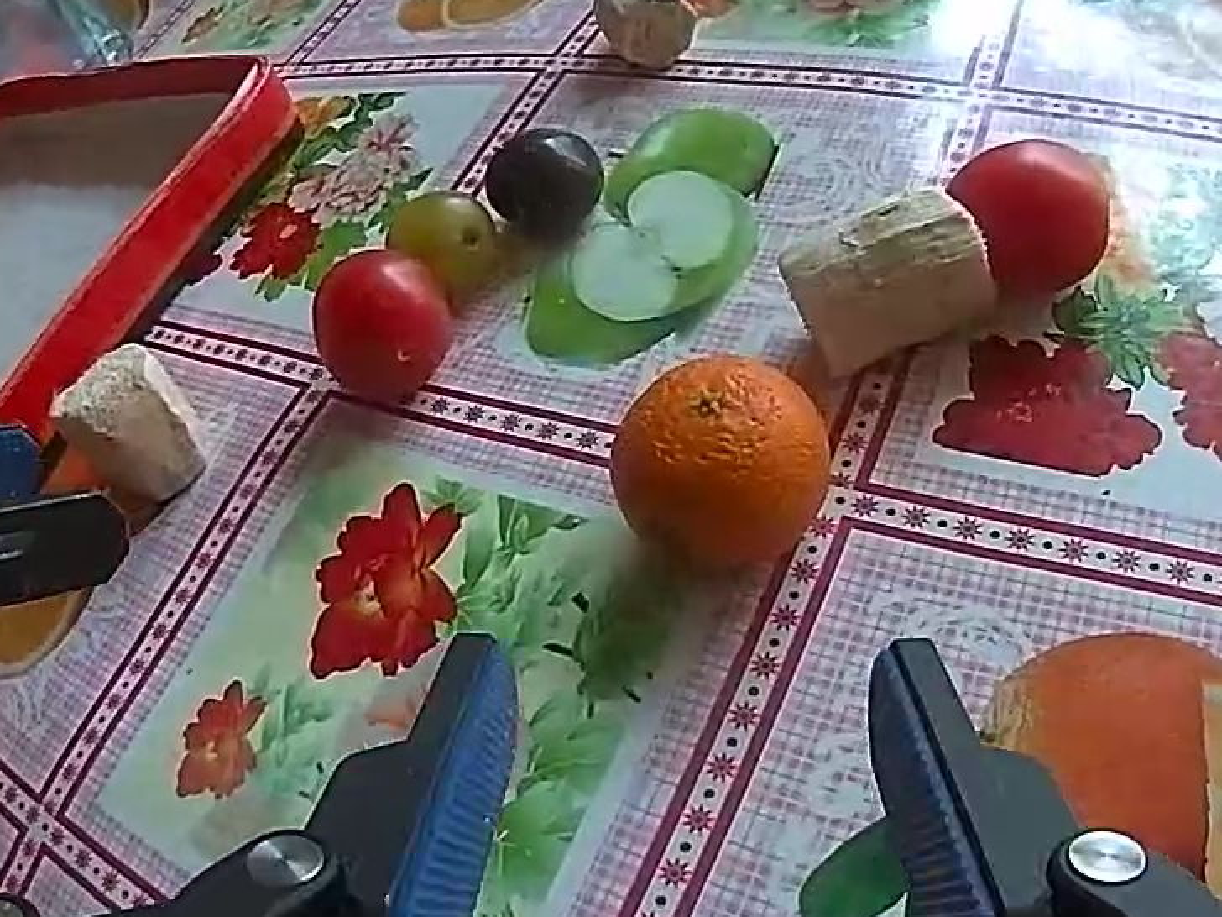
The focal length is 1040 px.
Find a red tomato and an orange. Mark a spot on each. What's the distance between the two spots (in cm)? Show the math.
Red tomato: at (1036, 200), depth ≈ 18.6 cm
Orange: at (719, 449), depth ≈ 16.0 cm
Offset in the image plane ≈ 7.6 cm
Depth offset = 18.6 - 16.0 = 2.6 cm
Straight-line distance = √(offset in the image plane² + depth offset²) = √(7.6² + 2.6²) = 8.0 cm
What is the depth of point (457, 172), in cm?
27.4
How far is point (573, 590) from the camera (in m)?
0.183
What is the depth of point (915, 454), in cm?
18.6
